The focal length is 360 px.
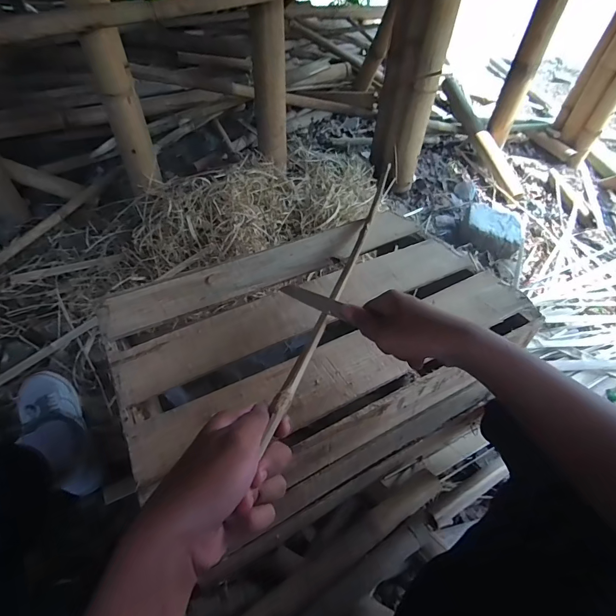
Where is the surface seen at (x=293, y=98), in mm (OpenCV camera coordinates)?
(-61, -840, 1442)

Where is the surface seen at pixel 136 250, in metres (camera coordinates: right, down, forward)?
(-0.502, -0.170, 1.058)

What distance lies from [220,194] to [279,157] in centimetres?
28.9

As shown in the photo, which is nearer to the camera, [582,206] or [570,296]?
[570,296]

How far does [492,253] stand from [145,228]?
116.3cm

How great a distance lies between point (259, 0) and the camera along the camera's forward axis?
964 mm

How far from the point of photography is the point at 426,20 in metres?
1.111

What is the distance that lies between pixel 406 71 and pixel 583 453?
52.04 inches

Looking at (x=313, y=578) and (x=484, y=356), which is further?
(x=313, y=578)

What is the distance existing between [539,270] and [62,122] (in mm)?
1828

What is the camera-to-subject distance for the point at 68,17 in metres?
0.813

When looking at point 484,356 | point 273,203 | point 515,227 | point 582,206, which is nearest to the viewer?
point 484,356

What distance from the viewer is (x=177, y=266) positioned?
106.5 cm

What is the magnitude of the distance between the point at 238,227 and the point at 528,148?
170.7 centimetres

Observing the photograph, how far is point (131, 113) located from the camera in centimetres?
100.8

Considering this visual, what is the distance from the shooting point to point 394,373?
48.1 cm

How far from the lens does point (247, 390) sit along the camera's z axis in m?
0.455

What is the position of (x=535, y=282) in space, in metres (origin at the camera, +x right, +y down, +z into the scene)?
(0.797, -0.090, 1.271)

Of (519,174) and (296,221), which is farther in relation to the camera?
(519,174)

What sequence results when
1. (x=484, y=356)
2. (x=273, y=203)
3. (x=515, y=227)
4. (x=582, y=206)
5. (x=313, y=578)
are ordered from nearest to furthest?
1. (x=484, y=356)
2. (x=313, y=578)
3. (x=273, y=203)
4. (x=515, y=227)
5. (x=582, y=206)

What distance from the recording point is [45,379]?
2.508 ft

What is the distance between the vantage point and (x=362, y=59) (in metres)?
1.762

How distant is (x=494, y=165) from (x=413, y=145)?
0.470 m
